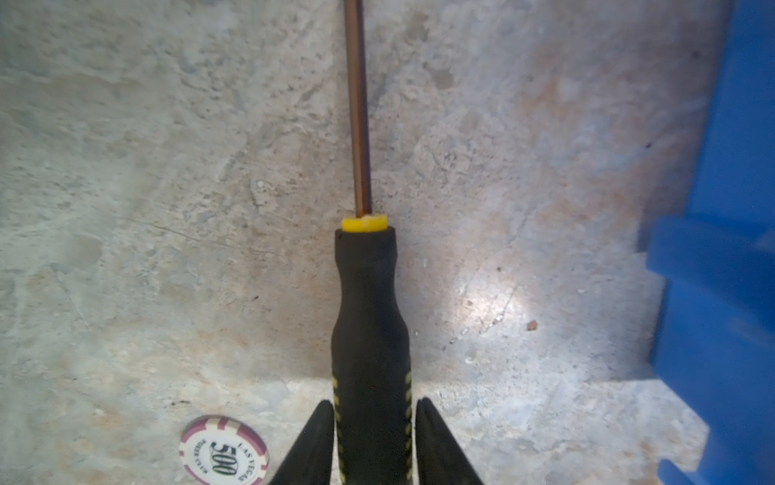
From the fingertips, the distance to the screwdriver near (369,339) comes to 0.04 meters.
